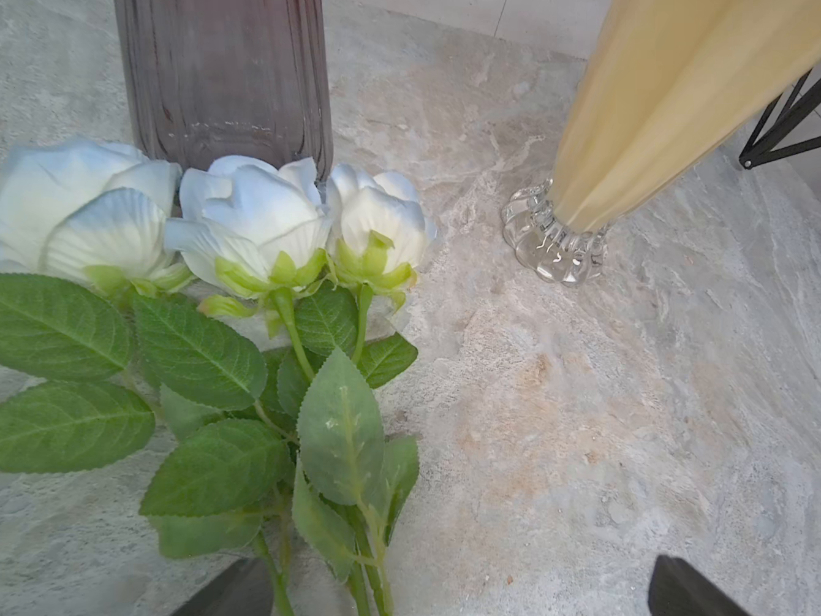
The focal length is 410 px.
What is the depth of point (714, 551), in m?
0.243
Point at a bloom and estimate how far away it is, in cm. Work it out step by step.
Position in the image: (71, 211)
Edge pixels: (58, 274), (77, 138)
Apparent size = √((77 − 58)² + (274 − 138)²) = 137 px
True size ≈ 5.1 cm
Depth = focal length × true size ÷ apparent size = 410 × 5.1 ÷ 137 = 15.3 cm
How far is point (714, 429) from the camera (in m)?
0.287
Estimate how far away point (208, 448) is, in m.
0.159
